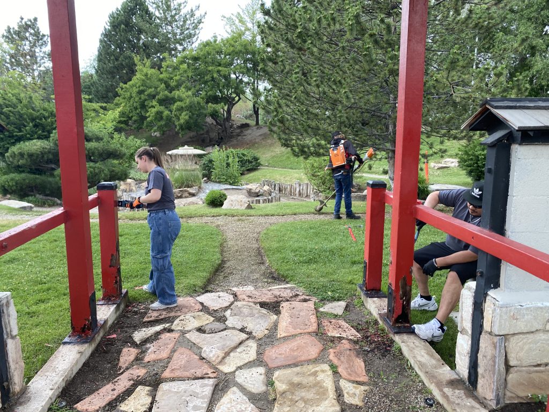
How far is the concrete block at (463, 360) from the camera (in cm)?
237.3
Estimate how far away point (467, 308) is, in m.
2.342
